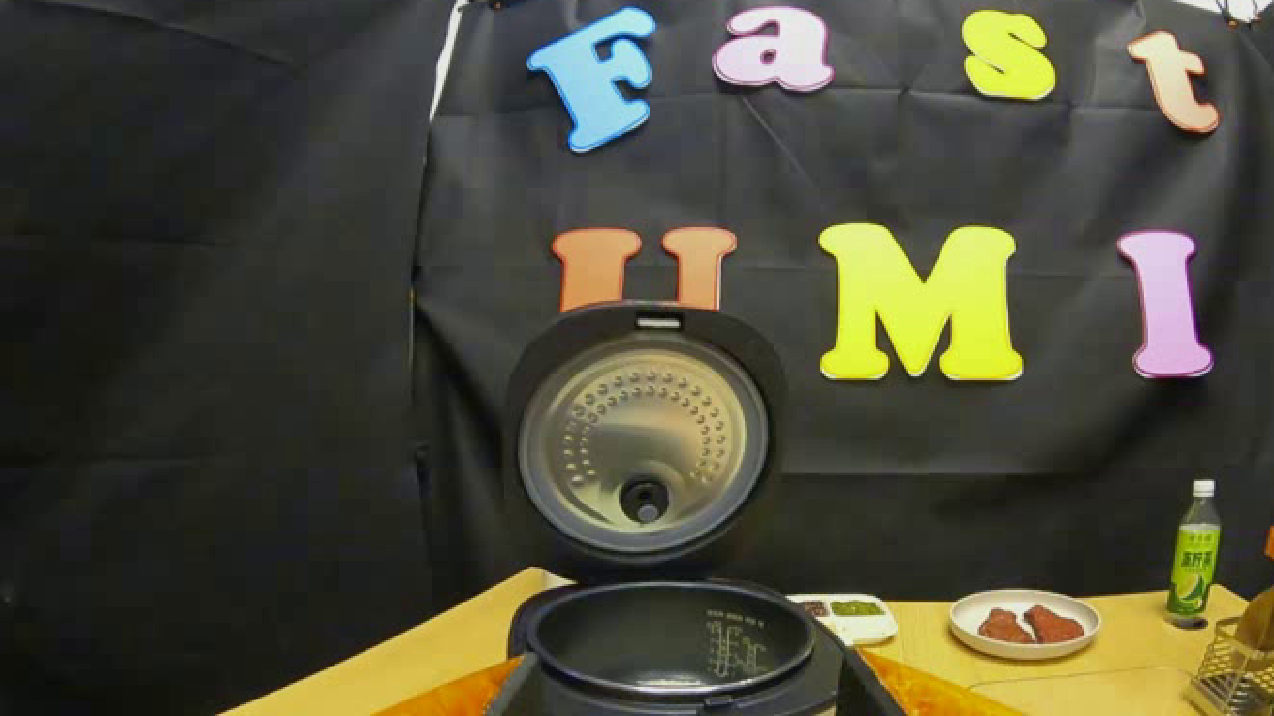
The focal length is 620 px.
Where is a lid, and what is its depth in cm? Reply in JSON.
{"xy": [646, 377], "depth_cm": 45.3}
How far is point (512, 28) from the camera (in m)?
0.992
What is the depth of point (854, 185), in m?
0.925
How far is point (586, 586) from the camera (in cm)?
44.6
